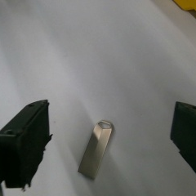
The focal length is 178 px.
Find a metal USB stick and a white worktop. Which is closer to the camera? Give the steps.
Metal USB stick: at (95, 149), depth ≈ 11.9 cm
White worktop: at (124, 61), depth ≈ 14.8 cm
Depths: 11.9 < 14.8
Answer: metal USB stick
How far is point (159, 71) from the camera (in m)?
0.142
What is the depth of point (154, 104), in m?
0.131
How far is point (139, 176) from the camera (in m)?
0.114
